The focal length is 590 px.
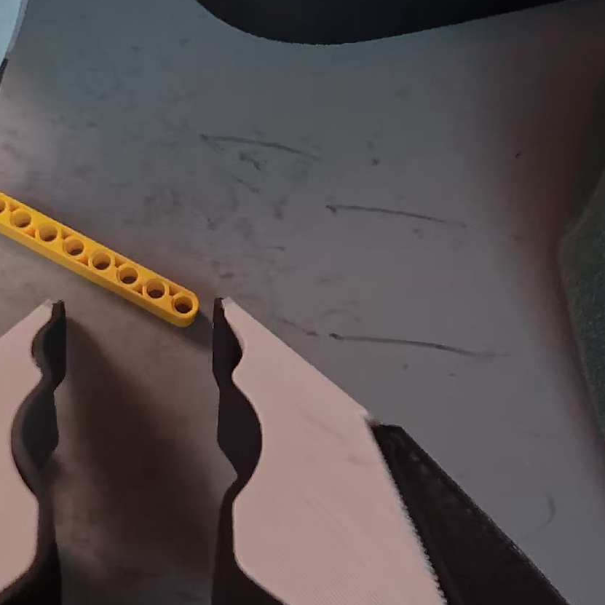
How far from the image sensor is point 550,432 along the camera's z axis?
16.7 centimetres

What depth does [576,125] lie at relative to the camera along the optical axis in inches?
7.94

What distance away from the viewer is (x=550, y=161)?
0.196m

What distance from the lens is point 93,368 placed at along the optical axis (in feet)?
0.467

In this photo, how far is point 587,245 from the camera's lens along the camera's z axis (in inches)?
6.50

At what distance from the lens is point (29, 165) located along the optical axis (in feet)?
0.514
